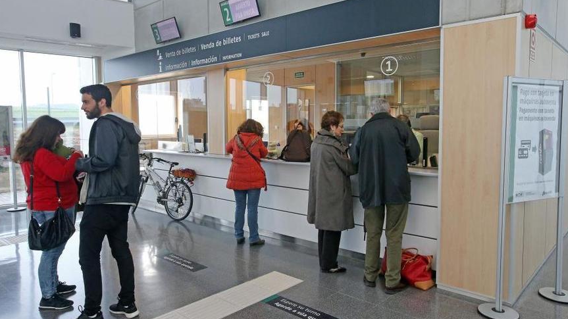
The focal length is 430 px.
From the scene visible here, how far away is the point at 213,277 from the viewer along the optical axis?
13.4 feet

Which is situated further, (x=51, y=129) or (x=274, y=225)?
(x=274, y=225)

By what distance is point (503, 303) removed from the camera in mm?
3429

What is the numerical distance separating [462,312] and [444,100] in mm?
1712

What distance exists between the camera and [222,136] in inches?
247

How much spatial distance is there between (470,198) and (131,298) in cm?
279

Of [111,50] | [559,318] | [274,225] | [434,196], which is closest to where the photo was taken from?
[559,318]

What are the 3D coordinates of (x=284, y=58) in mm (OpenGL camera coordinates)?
(0, 1297, -5455)

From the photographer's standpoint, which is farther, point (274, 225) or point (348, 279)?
point (274, 225)

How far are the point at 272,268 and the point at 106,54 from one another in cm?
590

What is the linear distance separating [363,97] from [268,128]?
61.5 inches

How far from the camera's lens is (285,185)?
5196 millimetres

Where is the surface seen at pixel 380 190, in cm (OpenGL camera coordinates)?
(82, -26, -364)

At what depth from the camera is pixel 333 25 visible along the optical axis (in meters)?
4.40

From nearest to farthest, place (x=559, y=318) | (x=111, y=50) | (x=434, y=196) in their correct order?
1. (x=559, y=318)
2. (x=434, y=196)
3. (x=111, y=50)

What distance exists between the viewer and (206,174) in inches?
248

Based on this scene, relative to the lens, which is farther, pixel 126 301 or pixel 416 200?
pixel 416 200

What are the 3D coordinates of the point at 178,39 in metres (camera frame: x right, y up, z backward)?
(-1.62, 1.85, -6.58)

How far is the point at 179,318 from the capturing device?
10.5ft

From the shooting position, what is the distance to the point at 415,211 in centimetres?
404

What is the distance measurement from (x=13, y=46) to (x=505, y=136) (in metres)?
7.68

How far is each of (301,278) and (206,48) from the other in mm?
3588

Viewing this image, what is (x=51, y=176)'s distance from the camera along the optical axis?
3.17 metres
